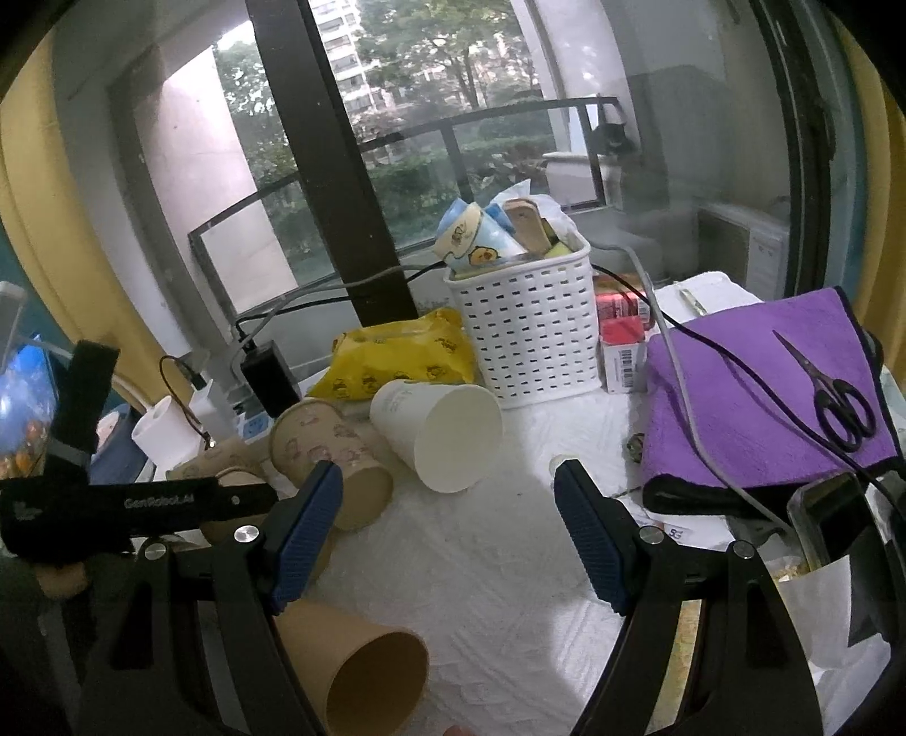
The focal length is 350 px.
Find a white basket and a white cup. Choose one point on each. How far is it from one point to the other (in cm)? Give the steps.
White basket: at (530, 317), depth ≈ 22.5 cm
White cup: at (445, 430), depth ≈ 20.5 cm
Offset in the image plane ≈ 9.0 cm
Depth offset = 22.5 − 20.5 = 2.0 cm
Straight-line distance = √(offset in the image plane² + depth offset²) = √(9.0² + 2.0²) = 9.2 cm
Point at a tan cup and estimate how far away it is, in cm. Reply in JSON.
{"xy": [310, 433], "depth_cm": 22.3}
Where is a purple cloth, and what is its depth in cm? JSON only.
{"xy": [743, 445], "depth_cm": 14.1}
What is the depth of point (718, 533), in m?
0.13
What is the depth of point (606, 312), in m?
0.28
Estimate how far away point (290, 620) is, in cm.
11.8
